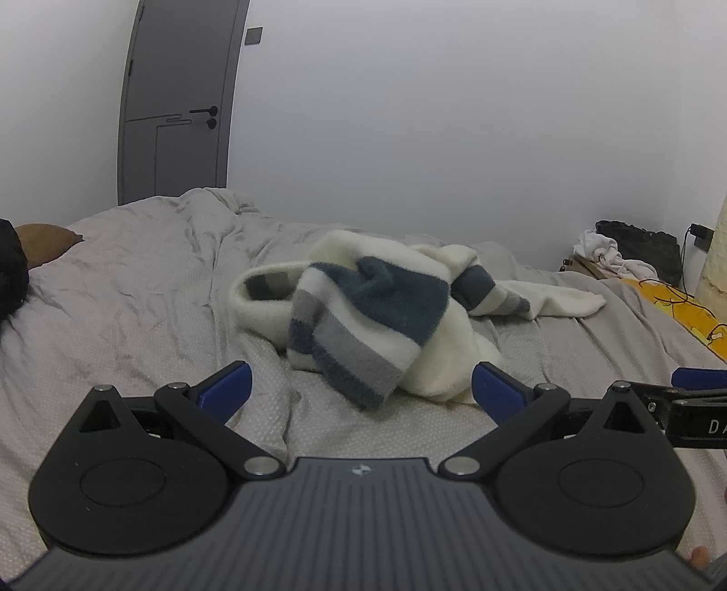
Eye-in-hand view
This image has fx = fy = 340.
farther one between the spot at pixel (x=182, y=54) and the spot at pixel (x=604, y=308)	the spot at pixel (x=182, y=54)
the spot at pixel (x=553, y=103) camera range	42.1 inches
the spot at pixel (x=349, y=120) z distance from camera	51.3 inches
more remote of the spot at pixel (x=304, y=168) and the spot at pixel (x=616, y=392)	the spot at pixel (x=304, y=168)
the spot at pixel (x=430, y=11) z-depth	41.2 inches
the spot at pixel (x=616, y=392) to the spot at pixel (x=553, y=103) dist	56.2 inches
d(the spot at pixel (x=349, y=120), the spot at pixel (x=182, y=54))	43.4 inches
